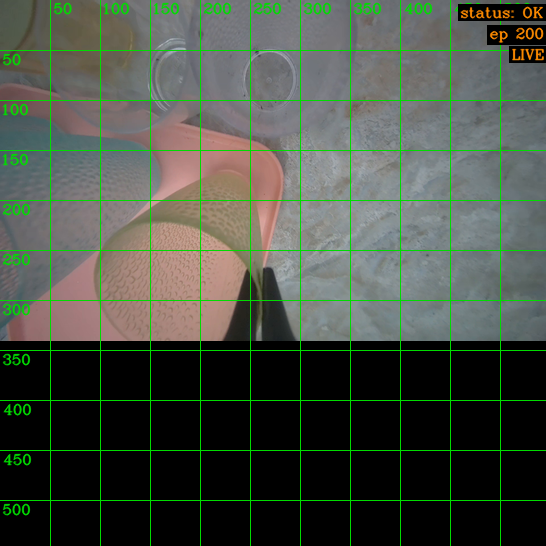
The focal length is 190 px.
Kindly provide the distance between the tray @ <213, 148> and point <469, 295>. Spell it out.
twenty-nine centimetres

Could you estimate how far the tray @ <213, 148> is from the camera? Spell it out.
seventeen centimetres

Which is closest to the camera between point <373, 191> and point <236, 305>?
point <236, 305>

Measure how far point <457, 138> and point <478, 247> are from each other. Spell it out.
ten centimetres

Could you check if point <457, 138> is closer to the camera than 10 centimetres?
nope

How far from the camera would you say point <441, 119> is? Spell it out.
sixteen centimetres

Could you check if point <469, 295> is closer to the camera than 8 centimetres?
nope

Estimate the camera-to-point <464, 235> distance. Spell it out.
eighteen centimetres

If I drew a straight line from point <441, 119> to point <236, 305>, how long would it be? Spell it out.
twenty centimetres

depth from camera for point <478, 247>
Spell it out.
eighteen centimetres

